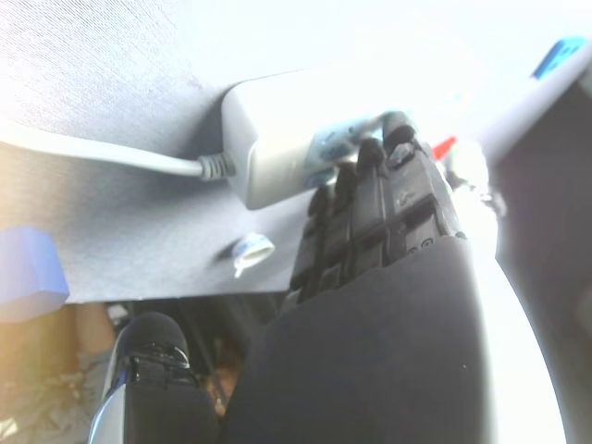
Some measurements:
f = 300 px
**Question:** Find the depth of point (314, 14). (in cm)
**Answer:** 12.6 cm

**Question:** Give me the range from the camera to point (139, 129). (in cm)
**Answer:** 12.8 cm

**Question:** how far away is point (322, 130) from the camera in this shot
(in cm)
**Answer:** 13.6 cm

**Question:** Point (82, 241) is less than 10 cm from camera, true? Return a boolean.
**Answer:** False

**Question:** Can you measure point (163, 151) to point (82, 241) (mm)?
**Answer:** 79 mm

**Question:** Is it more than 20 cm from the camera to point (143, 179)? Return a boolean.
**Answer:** False

